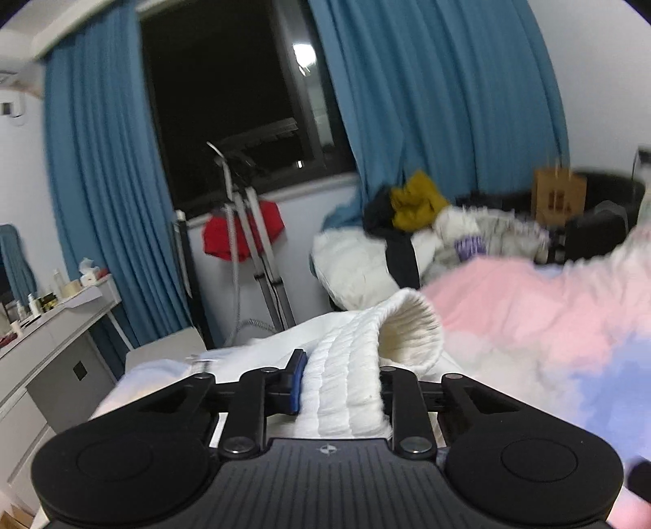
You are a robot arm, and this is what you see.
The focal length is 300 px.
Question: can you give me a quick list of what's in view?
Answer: bed, blue curtains, window, white dresser, clothes, paper bag, gripper

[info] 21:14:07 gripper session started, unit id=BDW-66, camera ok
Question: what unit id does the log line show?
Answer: BDW-66

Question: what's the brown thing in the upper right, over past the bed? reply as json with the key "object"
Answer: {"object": "paper bag"}

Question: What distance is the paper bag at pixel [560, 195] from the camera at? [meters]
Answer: approximately 1.20 meters

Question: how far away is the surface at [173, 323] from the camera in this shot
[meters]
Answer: approximately 1.61 meters

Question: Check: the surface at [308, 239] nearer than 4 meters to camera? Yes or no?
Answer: yes

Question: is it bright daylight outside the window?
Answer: no, it looks dark outside.

